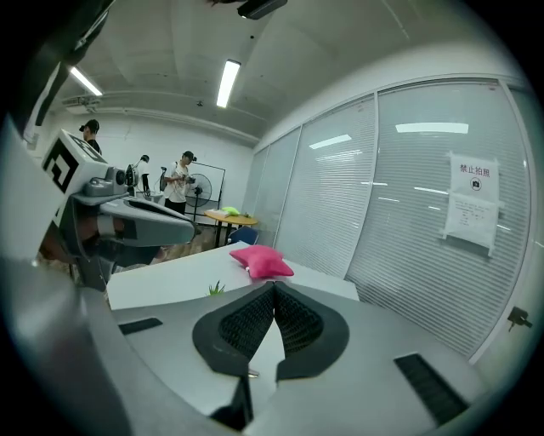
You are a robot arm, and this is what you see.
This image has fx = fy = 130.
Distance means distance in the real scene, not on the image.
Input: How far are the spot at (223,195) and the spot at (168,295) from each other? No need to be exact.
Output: approximately 3.54 meters
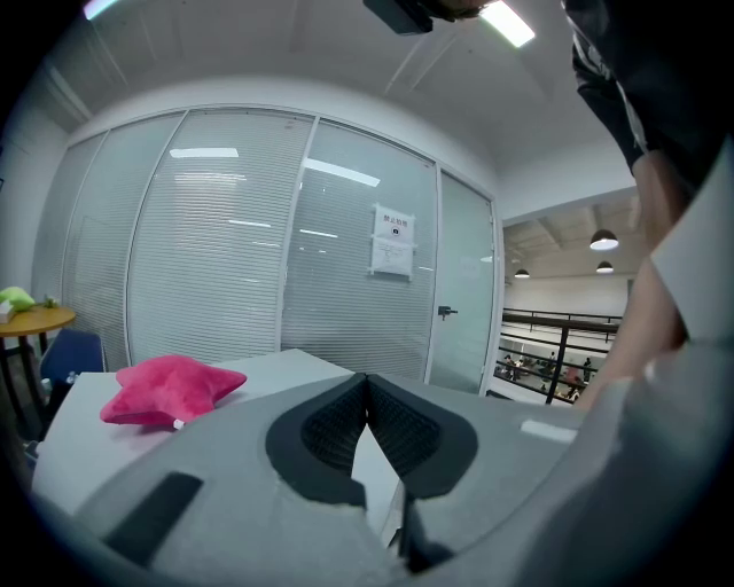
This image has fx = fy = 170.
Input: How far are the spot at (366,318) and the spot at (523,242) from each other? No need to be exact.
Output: approximately 3.47 meters
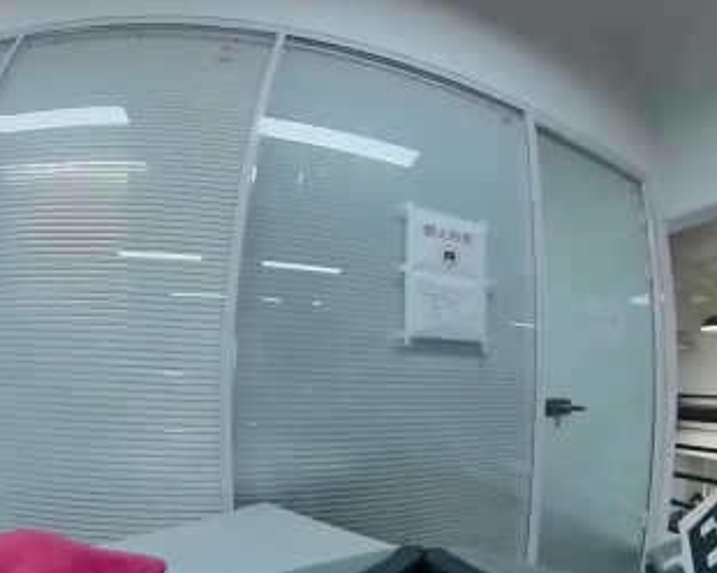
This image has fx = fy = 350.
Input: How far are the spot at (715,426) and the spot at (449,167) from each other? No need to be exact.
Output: approximately 3.51 meters
